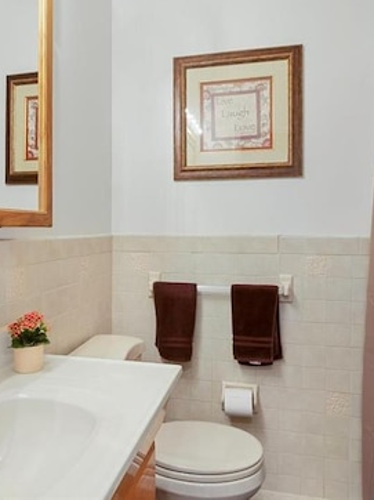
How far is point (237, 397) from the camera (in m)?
1.823
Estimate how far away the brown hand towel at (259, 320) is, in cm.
178.2
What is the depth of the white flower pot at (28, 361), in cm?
110.6
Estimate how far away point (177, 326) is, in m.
1.865
